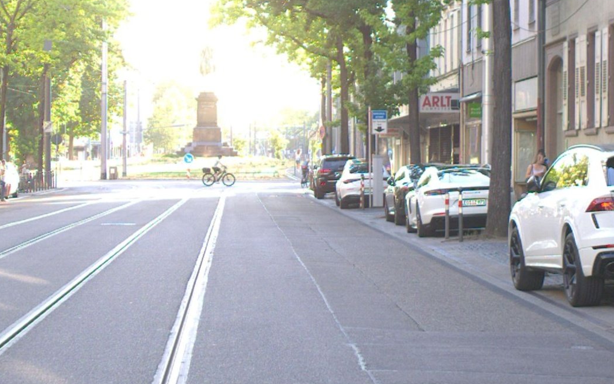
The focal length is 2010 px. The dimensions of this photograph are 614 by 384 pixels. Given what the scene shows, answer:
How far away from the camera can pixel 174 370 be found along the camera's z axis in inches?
563

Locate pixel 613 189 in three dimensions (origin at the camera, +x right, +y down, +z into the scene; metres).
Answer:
(3.16, -0.02, 20.82)

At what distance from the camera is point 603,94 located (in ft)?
168

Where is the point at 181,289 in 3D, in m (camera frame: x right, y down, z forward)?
(-1.41, 1.09, 22.69)

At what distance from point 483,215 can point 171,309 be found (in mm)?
19456

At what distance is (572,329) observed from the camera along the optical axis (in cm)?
1850

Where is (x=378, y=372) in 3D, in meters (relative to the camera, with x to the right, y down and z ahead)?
(0.51, 1.28, 14.40)

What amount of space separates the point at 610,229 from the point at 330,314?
3272 mm

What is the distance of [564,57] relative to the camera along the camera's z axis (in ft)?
190

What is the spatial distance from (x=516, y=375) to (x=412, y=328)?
12.6ft

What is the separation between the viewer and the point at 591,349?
16.7 metres

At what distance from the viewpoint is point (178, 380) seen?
1364cm

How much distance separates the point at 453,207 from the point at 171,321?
2088 cm

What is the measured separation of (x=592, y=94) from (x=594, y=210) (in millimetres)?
33316

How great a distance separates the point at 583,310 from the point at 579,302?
2.58ft

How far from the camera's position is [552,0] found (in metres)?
60.8

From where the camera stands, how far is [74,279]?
24.6 meters

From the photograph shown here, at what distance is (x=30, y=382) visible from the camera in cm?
1350
